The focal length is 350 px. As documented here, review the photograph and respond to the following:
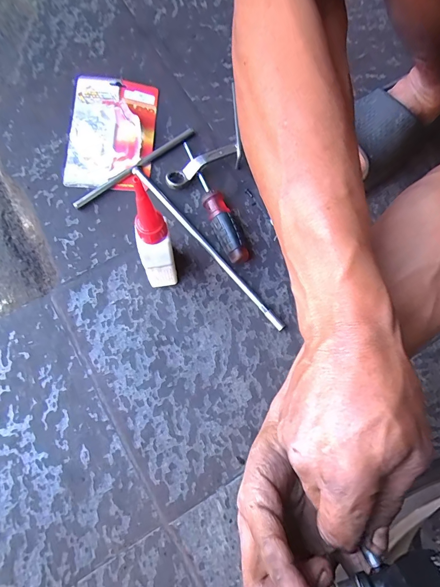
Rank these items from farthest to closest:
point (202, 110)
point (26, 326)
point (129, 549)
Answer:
point (202, 110)
point (26, 326)
point (129, 549)

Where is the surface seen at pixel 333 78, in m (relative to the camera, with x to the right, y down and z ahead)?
(0.068, -0.129, 0.209)

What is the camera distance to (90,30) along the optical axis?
20.43 inches

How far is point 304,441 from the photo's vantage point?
7.57 inches

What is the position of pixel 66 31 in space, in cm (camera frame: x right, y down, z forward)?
(-22.7, -38.7, 51.4)

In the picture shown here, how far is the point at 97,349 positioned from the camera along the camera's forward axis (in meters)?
0.414

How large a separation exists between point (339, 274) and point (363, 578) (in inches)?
6.38

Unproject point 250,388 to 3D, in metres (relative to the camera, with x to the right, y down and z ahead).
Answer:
(0.037, 0.113, 0.414)

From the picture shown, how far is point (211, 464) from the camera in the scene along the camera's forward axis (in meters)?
0.390

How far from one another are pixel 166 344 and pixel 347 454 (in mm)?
277

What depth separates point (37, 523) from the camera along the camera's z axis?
371 millimetres

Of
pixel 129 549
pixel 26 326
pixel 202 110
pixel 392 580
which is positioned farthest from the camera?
pixel 202 110

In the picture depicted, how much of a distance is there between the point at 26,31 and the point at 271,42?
496 millimetres

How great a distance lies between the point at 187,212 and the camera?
46.6cm

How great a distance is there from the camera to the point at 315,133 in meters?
0.205

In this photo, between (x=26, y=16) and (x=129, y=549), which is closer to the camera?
(x=129, y=549)

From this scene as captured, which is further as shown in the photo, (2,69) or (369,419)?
(2,69)

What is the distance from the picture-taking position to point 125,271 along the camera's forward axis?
0.440 metres

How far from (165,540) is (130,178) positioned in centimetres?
43.2

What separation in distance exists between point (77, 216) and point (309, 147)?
343 mm

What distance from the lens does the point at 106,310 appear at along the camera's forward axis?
1.400 feet

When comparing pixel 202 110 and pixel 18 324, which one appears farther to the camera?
pixel 202 110

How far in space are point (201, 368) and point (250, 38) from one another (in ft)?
1.055
